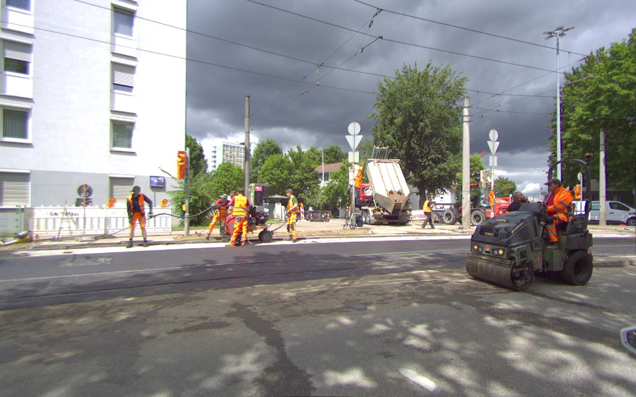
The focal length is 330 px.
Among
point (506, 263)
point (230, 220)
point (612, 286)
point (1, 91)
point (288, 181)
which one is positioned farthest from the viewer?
point (288, 181)

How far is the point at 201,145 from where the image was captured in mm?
60435

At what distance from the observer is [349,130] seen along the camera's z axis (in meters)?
15.5

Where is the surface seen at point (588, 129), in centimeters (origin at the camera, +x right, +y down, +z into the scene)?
(2300, -588, 2800)

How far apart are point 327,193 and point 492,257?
47.5m

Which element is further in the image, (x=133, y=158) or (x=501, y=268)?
(x=133, y=158)

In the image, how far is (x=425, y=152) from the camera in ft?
134

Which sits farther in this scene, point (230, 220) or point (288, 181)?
point (288, 181)

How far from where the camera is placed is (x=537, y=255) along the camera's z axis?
599 cm

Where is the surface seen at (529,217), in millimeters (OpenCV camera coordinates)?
(4032, 306, 6285)

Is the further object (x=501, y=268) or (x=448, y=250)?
(x=448, y=250)

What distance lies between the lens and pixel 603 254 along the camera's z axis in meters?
8.78

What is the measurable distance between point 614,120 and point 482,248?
2638 centimetres

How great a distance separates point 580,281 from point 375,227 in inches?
407

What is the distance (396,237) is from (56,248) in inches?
428

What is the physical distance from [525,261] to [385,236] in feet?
24.0

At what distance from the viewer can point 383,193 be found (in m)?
19.8

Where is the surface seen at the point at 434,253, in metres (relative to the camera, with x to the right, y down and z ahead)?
(3.14, 1.41, 9.00)

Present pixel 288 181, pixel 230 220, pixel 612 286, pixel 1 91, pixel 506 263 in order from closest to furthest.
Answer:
pixel 506 263 → pixel 612 286 → pixel 230 220 → pixel 1 91 → pixel 288 181

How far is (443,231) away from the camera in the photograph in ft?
50.9

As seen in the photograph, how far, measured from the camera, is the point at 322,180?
55.8 meters

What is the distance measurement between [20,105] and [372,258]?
54.9ft

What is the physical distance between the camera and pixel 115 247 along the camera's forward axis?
29.7 feet
